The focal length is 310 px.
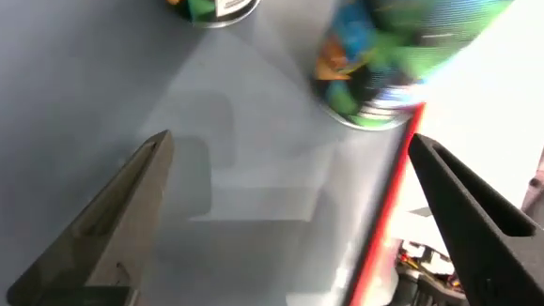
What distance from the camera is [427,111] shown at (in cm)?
20.7

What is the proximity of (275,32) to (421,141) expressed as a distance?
0.123 m

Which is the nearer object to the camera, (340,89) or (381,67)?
(381,67)

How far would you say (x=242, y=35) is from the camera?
20.0 centimetres

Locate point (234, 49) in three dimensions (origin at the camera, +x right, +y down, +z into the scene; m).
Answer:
(-0.024, -0.066, 0.196)

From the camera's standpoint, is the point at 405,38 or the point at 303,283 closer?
the point at 405,38

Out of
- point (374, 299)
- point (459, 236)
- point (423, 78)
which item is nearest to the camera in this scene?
point (459, 236)

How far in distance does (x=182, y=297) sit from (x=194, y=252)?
2.0 centimetres

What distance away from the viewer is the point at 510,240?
0.080 metres

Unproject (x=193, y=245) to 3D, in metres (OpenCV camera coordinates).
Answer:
(-0.040, 0.047, 0.154)

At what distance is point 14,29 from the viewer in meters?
0.193

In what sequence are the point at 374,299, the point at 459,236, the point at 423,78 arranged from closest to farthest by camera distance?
the point at 459,236
the point at 423,78
the point at 374,299

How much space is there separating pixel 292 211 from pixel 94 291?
10.8 centimetres

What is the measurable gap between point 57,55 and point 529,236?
0.241 m

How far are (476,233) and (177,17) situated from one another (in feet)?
0.656

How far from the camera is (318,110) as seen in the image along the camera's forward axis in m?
0.184

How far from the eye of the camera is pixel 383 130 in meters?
0.182

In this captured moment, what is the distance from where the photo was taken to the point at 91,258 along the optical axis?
73 mm

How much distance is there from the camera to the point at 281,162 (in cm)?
17.2

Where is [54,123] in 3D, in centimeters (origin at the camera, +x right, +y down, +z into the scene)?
(-12.2, -1.7, 17.2)

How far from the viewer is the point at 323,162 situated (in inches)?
6.81

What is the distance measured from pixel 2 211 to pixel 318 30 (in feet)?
0.677
